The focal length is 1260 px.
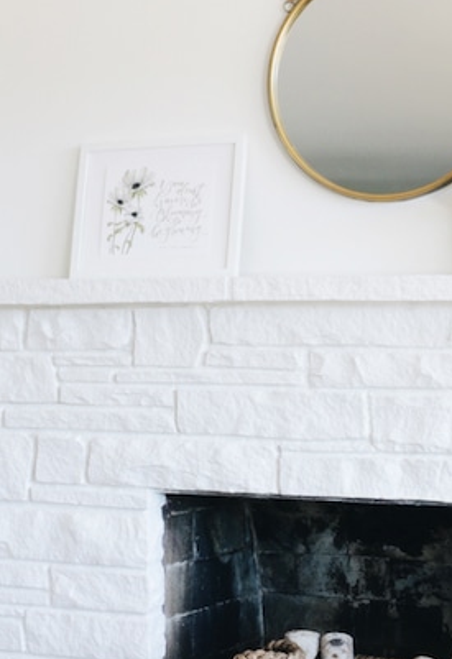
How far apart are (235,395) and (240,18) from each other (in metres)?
0.79

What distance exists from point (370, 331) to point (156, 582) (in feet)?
2.25

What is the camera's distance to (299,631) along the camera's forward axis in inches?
104

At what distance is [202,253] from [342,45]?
498mm

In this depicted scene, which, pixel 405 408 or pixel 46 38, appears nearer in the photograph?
pixel 405 408

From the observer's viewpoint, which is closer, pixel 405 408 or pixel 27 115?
pixel 405 408

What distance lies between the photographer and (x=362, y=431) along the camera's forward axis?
241 cm

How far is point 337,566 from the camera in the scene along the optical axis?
112 inches

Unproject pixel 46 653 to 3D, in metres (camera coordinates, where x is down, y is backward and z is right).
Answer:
(0.68, -2.62, -0.38)

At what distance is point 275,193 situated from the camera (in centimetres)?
260

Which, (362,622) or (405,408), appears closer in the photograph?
(405,408)

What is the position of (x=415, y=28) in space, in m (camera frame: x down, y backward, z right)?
(-0.59, -2.51, 0.37)

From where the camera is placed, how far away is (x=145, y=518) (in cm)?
255

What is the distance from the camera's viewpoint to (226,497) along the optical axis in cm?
284

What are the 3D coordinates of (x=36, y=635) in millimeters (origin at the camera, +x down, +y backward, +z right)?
(646, -2622, -399)

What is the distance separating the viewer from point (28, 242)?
2789 mm

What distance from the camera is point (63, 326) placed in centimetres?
261

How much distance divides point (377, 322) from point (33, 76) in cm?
100

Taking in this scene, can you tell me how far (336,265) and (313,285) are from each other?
0.17m

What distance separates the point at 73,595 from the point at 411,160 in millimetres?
1119

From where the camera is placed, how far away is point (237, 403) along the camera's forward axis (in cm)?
249
